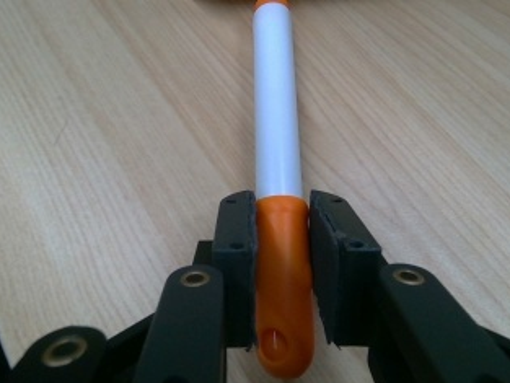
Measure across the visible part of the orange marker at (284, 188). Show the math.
Physical span ≈ 1.2 cm
Opposite edges: (257, 189), (302, 188)
Span in the image = √((302 − 257)² + (189 − 188)²) = 45 px
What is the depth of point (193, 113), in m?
0.133
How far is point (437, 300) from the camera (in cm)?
6.0
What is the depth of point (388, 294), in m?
0.063
